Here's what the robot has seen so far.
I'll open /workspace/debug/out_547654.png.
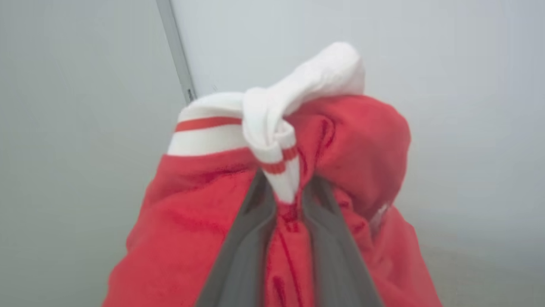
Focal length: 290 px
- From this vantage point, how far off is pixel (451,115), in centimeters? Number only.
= 42.4
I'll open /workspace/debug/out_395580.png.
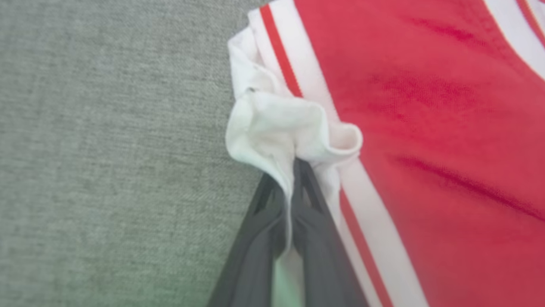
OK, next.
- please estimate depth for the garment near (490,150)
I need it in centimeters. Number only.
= 9.5
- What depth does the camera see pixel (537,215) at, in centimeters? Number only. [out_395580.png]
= 9.3
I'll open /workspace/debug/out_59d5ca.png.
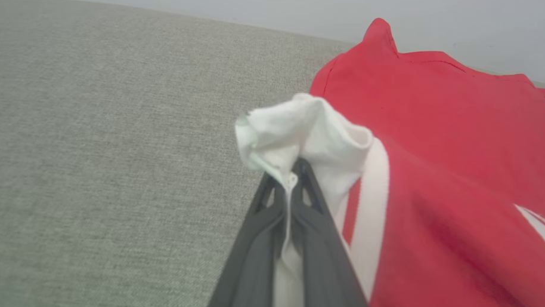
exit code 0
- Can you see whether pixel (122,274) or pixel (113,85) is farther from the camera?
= pixel (113,85)
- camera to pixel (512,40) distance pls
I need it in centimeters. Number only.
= 48.2
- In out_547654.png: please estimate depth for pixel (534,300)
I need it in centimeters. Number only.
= 30.3
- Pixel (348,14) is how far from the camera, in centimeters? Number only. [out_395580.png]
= 10.1
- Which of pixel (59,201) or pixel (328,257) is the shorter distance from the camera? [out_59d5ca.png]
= pixel (328,257)
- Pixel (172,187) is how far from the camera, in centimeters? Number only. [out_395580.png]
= 10.0
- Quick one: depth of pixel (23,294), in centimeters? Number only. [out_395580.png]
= 9.6
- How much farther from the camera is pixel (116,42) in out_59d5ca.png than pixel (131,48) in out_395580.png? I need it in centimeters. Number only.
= 15.8
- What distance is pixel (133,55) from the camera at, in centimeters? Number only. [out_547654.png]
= 55.7
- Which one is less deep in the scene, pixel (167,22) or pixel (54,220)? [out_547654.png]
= pixel (54,220)
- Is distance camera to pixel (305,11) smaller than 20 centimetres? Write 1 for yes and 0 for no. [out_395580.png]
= 1
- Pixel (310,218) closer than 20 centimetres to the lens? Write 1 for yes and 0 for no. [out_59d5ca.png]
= 1
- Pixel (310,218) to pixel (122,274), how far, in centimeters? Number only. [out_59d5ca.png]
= 9.5
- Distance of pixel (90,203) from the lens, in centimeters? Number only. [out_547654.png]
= 52.8
